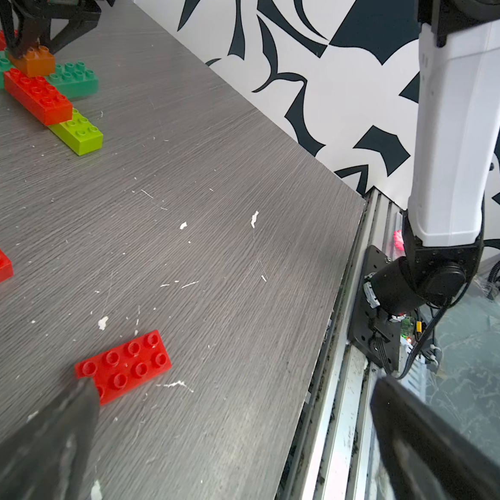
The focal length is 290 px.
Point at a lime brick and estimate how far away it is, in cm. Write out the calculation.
Pixel: (74, 131)
Opposite edges: (67, 145), (88, 121)
Size in the image = √((88 − 67)² + (145 − 121)²) = 32 px
Real size ≈ 3.7 cm
Depth = focal length × real size ÷ size in the image = 290 × 3.7 ÷ 32 = 33.5 cm
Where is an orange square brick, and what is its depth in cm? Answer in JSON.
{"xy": [37, 63], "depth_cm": 31.0}
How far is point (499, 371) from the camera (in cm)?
47.5
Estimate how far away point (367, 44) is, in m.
0.552
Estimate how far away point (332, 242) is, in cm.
47.8
